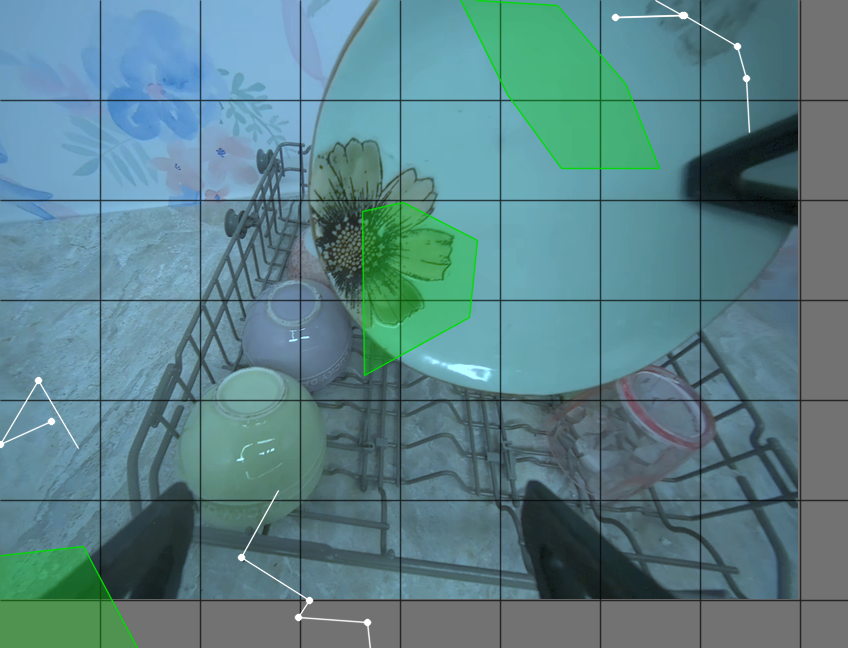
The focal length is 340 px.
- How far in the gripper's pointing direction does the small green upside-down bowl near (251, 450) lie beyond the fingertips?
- 9.9 centimeters
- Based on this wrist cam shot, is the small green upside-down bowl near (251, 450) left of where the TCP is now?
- yes
